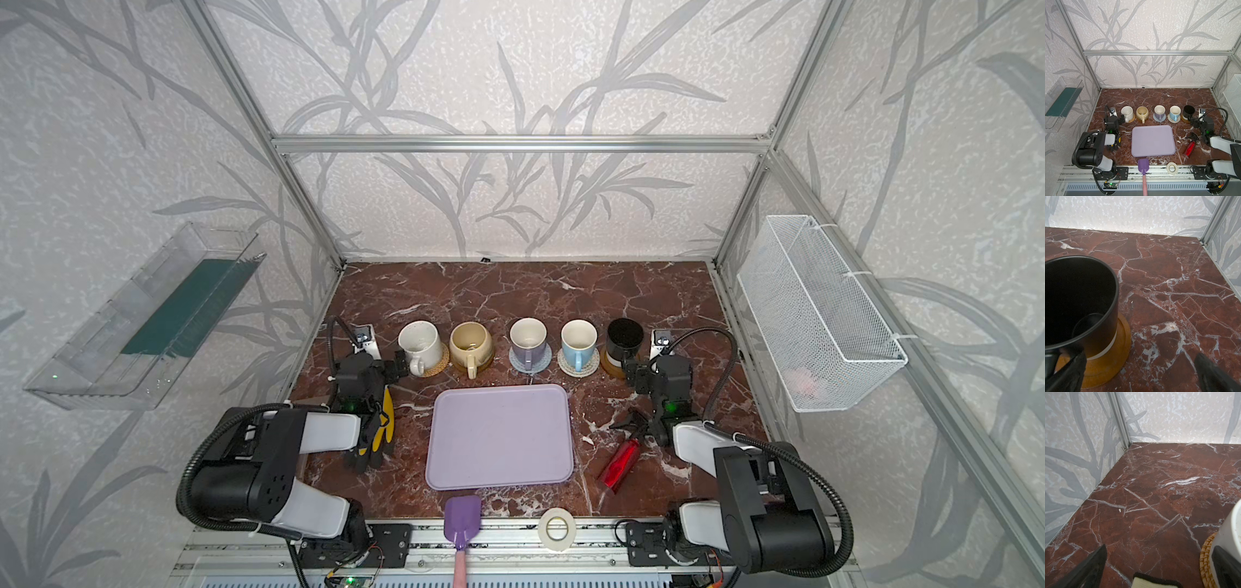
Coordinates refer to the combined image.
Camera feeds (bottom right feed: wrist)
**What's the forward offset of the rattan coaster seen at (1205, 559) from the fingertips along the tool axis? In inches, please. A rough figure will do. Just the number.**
1

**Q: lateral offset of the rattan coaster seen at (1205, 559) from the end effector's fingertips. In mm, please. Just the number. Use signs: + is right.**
62

